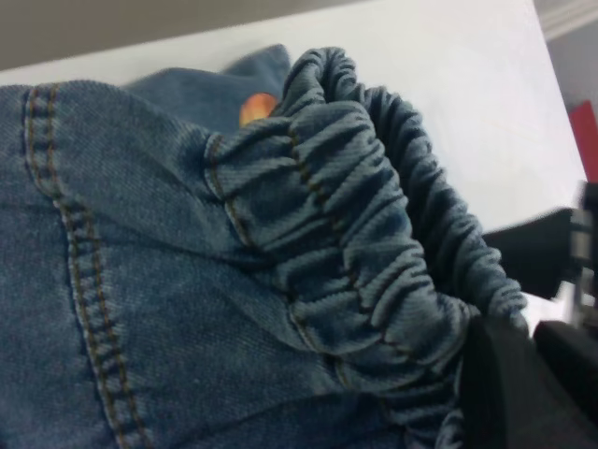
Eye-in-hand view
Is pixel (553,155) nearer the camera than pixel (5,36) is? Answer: no
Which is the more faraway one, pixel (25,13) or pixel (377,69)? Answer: pixel (377,69)
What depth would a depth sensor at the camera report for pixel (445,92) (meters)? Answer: approximately 0.530 metres
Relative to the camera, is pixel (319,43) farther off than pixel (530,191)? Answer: no
